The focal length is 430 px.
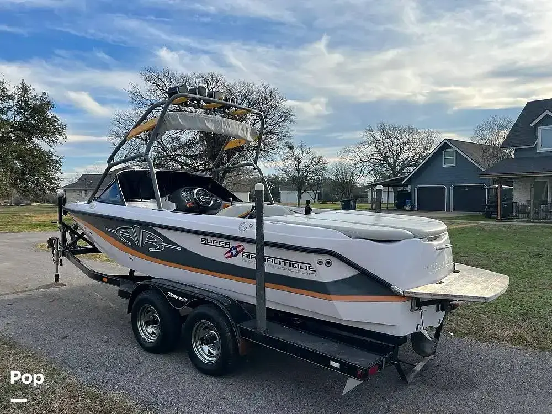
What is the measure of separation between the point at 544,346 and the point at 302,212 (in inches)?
122

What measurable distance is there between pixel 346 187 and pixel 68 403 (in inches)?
1956

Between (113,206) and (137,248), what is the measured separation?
0.72 m

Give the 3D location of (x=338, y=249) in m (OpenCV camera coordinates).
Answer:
(0.49, 0.34, 3.37)

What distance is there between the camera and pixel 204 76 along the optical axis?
2564 centimetres

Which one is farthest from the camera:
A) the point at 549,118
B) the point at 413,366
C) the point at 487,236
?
the point at 549,118

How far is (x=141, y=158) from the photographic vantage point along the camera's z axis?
18.9ft

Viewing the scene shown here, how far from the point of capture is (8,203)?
2452 inches

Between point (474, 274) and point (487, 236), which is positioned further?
point (487, 236)

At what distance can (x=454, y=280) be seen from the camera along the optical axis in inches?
150

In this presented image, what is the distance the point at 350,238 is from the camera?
11.1 feet

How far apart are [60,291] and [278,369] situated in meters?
4.77

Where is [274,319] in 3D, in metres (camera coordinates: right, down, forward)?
(-0.01, 1.10, 4.18)

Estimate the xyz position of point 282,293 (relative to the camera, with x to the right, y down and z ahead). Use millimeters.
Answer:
(61, 773, 3781)

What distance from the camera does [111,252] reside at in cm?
560

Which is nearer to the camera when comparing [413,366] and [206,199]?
[413,366]

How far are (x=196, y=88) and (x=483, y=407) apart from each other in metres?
4.41

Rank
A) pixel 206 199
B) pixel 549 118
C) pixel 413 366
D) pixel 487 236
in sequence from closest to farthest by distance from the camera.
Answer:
pixel 413 366 → pixel 206 199 → pixel 487 236 → pixel 549 118

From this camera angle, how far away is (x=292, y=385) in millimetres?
3811

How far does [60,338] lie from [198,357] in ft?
6.56

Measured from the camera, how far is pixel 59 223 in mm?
7246

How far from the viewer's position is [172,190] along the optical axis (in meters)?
6.27

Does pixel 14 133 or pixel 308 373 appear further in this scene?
pixel 14 133
